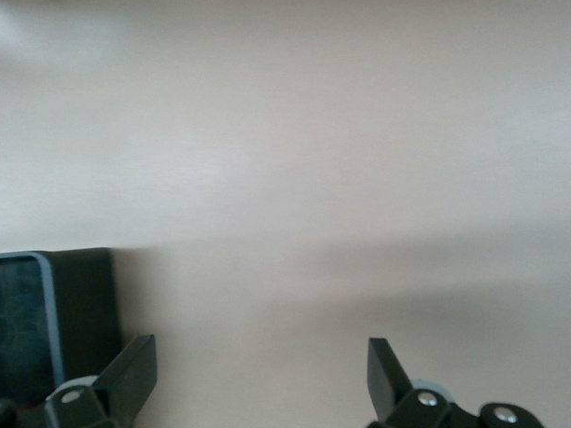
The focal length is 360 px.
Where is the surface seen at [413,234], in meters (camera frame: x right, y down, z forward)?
(0.124, 0.020, 0.347)

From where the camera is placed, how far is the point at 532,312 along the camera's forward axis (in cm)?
33.5

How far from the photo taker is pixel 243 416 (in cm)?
36.7

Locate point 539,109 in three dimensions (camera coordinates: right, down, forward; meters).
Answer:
(0.239, -0.098, 0.334)

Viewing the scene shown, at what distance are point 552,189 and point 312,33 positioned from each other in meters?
0.275

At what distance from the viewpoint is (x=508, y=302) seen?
33.8 cm

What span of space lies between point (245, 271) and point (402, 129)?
0.209m

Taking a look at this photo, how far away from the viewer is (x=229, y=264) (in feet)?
1.205

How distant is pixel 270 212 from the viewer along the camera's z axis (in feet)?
1.189

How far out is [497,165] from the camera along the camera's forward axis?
33.8 cm

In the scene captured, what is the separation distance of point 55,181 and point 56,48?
0.466 feet

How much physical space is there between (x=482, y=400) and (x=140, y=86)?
1.522 feet

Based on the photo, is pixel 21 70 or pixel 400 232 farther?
pixel 21 70

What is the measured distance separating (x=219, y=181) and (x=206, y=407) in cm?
23.4

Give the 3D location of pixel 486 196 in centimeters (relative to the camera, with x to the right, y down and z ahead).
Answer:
(19.1, -1.7, 33.9)

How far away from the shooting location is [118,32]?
0.379 m

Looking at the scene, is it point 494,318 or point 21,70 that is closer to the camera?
point 494,318

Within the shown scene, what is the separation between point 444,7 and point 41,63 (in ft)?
1.377

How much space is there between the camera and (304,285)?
359 millimetres

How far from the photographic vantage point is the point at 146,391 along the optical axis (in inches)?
5.51
